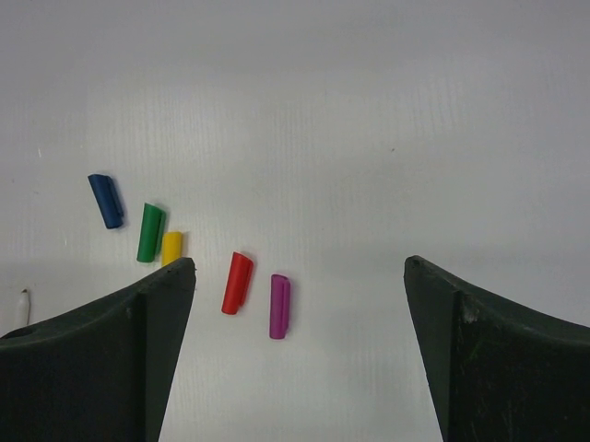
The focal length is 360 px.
From the wrist camera's view, if the gripper slides left, is it moving away from or toward the white pen at (23, 308)?

Toward.

Which side of the white pen at (23, 308), right or left from the camera's view, can a gripper come in from sideways with no risk of bumping the purple cap at (279, 283)?

Left.

If the robot exchanged the positions of the purple cap at (279, 283) and the yellow cap at (172, 238), would the yellow cap at (172, 238) appear on the left or right of the purple cap at (279, 283)?

Right.

If you pan a magnifier upward starting at the photo's bottom edge, which of the yellow cap at (172, 238) or the white pen at (23, 308) does it pass over first?

The white pen.

